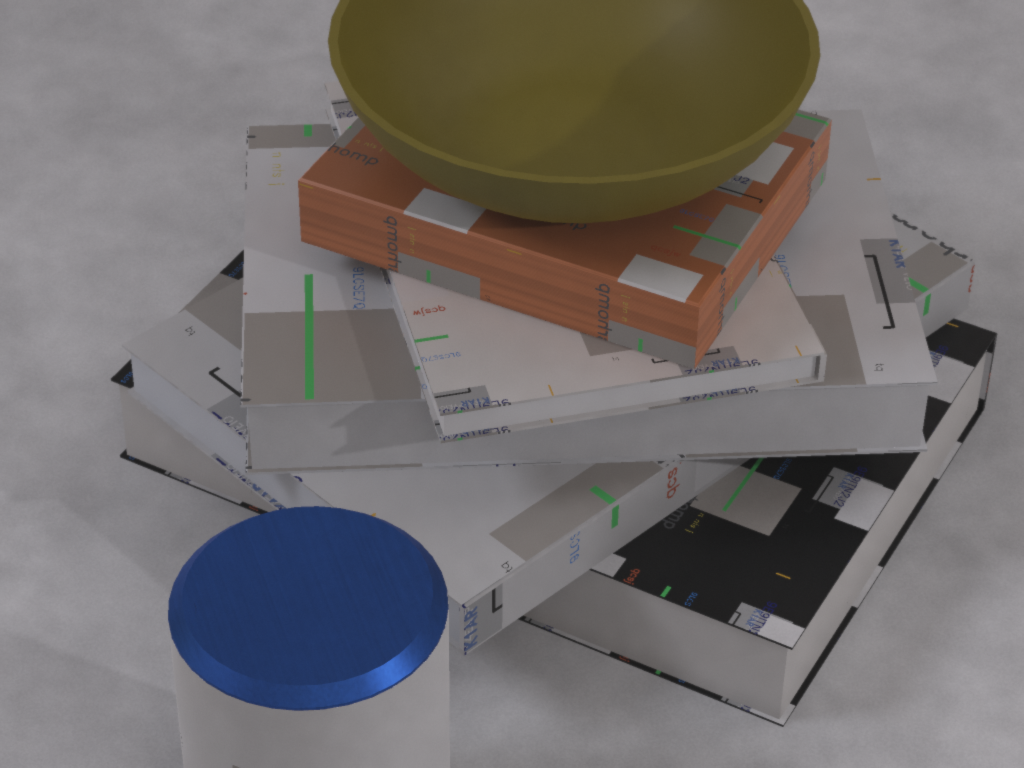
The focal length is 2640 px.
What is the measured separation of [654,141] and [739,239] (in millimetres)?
50

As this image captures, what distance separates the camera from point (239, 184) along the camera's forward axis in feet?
3.323

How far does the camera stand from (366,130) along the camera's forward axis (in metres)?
0.832

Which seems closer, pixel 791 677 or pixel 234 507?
pixel 791 677

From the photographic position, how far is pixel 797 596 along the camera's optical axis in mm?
800

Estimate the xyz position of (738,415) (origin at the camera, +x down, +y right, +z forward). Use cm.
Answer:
(1.0, 6.9, 80.6)

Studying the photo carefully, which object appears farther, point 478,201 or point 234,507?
point 234,507

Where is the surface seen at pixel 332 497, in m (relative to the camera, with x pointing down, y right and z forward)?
(0.034, -0.054, 0.800)

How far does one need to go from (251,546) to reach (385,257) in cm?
13.9

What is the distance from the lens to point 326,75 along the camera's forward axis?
1.069 m

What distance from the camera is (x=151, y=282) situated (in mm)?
967

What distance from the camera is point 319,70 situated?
1.072 metres

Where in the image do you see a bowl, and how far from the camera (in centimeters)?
(575, 95), 84.0 centimeters

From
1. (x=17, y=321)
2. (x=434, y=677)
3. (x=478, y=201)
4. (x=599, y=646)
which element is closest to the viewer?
(x=434, y=677)

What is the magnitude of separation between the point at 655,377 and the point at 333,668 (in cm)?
15.8

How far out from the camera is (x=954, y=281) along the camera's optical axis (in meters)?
0.888

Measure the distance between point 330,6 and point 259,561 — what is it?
1.489 ft

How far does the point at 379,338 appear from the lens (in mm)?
813
